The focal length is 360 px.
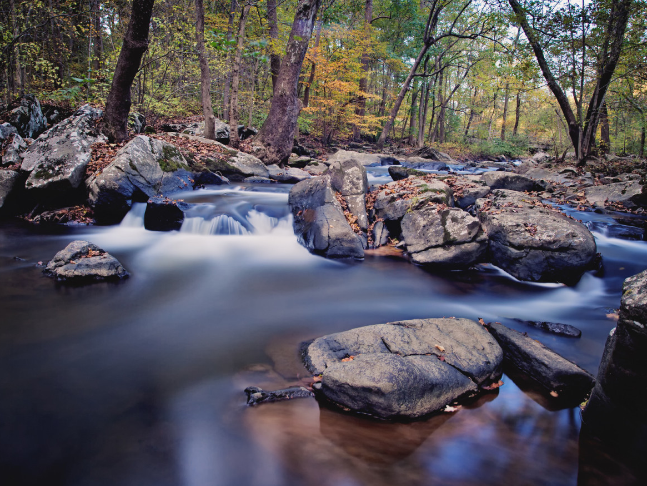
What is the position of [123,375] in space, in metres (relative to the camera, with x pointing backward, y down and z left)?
(-3.37, 1.23, 1.86)

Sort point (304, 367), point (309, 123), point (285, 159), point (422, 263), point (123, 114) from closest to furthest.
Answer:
point (304, 367)
point (422, 263)
point (123, 114)
point (285, 159)
point (309, 123)

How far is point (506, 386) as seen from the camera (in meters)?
3.31

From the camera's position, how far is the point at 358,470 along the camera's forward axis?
7.71 feet

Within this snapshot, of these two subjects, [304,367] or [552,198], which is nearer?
[304,367]

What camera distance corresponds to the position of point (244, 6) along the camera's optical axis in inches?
431

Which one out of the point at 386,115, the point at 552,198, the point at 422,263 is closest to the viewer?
the point at 422,263

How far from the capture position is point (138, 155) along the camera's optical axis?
7990 mm

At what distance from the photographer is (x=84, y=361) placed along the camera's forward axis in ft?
11.6

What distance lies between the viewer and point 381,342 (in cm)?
345

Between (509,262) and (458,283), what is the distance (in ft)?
3.27

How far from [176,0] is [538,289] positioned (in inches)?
631

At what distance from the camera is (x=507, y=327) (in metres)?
4.22

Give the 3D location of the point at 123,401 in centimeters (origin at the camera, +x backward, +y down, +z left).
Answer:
(-301, 131, 166)

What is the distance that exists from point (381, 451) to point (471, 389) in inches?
43.3

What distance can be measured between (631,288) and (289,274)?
181 inches

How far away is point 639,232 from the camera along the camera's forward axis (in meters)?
7.37

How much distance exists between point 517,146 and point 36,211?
3622 centimetres

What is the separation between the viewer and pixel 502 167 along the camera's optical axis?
2290 cm

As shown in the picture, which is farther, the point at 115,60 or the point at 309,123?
the point at 309,123

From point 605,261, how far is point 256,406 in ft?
21.4

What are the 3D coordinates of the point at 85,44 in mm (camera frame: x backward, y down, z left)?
(-16346, -8975, 10738)

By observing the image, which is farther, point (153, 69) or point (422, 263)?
point (153, 69)
